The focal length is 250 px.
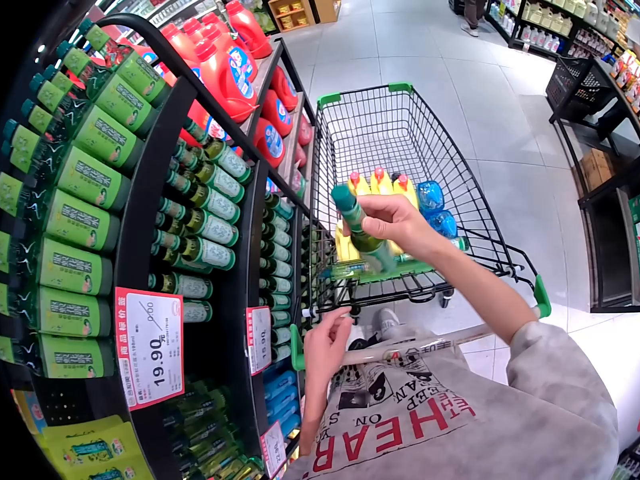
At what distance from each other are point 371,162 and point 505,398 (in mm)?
960

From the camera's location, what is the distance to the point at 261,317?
0.51 metres

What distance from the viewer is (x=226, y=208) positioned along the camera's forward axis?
48.6cm

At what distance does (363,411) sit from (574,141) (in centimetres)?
240.0

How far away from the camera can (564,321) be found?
3.004ft

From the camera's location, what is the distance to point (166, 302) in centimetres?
26.0

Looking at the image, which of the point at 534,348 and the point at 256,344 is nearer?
the point at 534,348

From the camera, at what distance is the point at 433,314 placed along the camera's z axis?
3.939ft

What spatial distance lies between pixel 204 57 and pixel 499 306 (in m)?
0.89

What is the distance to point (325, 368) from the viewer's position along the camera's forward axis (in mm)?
354

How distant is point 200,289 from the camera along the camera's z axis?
0.47 metres

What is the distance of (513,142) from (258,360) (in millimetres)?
2024

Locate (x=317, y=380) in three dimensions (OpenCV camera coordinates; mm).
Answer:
(-11, 223, 348)

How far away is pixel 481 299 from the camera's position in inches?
10.88

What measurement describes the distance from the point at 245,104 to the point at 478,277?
0.76 metres

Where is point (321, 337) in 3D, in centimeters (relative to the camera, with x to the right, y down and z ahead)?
(-0.1, 15.6, 37.5)

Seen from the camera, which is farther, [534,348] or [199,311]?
[199,311]

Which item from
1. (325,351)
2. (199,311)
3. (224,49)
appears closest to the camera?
(325,351)

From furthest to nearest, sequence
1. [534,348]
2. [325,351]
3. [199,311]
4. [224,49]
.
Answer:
[224,49]
[199,311]
[325,351]
[534,348]

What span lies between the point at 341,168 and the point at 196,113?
0.65 metres

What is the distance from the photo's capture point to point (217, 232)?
450mm

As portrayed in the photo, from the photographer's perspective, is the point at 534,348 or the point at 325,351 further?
the point at 325,351

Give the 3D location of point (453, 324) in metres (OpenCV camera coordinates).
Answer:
(0.756, 0.494, 1.206)
